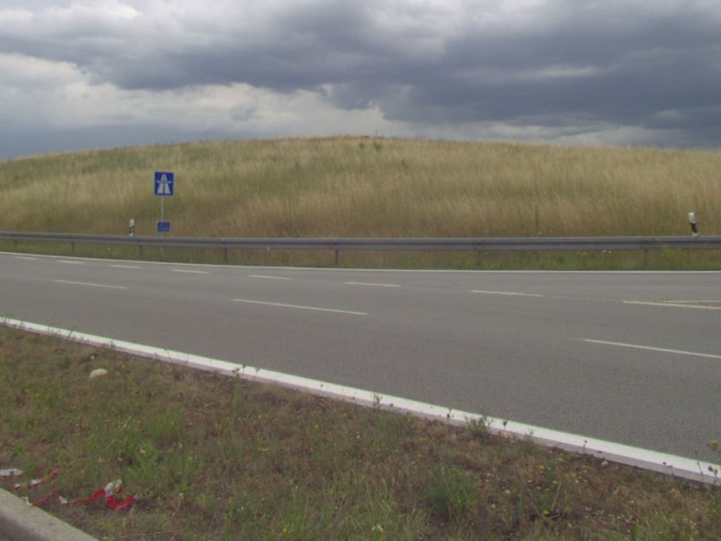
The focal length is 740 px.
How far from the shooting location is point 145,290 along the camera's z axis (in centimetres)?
1422

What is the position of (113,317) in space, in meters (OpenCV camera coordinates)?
(-3.37, 0.63, 9.95)

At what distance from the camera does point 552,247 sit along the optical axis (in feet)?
61.4

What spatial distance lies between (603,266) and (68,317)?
42.8ft

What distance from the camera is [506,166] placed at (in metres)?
38.1

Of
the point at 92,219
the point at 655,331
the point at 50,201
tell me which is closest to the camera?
the point at 655,331

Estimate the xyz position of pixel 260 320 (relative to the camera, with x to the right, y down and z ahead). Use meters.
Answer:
(-1.35, 0.64, 9.92)

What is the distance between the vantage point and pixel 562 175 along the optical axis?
33.1 m

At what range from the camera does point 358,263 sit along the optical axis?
23291 mm

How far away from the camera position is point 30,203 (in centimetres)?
4096

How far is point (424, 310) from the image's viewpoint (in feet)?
36.1

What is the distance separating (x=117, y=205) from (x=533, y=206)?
71.8ft

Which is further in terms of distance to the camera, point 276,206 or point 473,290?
point 276,206

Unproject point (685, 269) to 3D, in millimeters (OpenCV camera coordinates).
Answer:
(7623, -68, 18021)

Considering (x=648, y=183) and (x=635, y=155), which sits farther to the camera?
(x=635, y=155)

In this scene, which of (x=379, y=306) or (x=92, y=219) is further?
(x=92, y=219)

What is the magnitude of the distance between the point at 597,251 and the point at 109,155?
2038 inches

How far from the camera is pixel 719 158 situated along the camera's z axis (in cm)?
3876

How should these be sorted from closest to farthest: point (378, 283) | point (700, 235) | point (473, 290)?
point (473, 290)
point (378, 283)
point (700, 235)

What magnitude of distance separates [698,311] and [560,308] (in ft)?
6.15

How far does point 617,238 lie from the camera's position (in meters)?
22.7

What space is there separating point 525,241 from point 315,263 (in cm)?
684

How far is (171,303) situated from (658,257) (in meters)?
14.7
